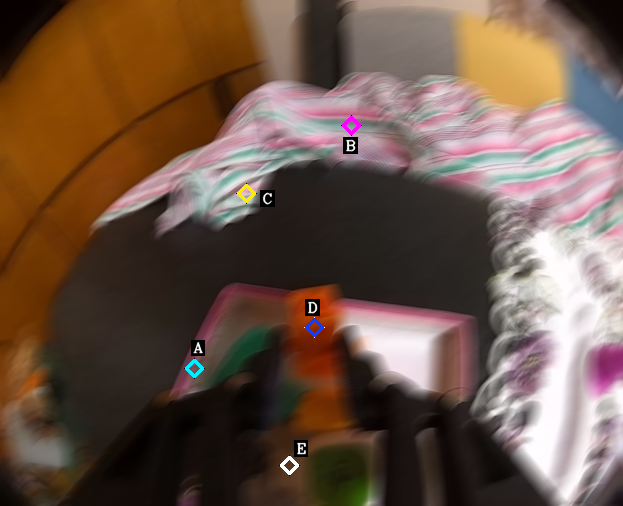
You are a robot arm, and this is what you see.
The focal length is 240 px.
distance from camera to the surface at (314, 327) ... 0.106 metres
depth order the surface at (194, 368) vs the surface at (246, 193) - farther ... the surface at (246, 193)
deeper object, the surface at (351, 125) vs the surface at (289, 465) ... the surface at (351, 125)
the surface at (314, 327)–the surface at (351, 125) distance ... 0.389 metres
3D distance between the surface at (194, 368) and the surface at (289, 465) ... 0.099 metres
